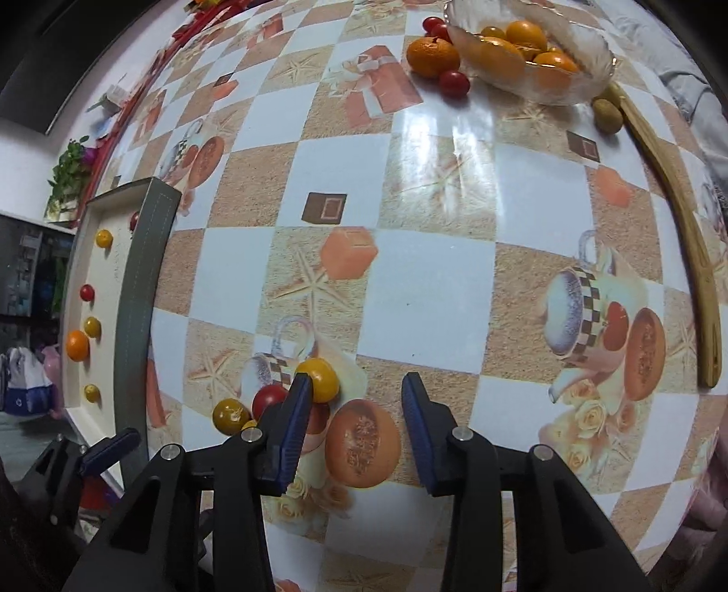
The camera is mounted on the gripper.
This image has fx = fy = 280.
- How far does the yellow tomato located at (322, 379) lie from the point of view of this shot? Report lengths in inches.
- roughly 5.1 inches
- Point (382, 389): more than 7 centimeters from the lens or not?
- yes
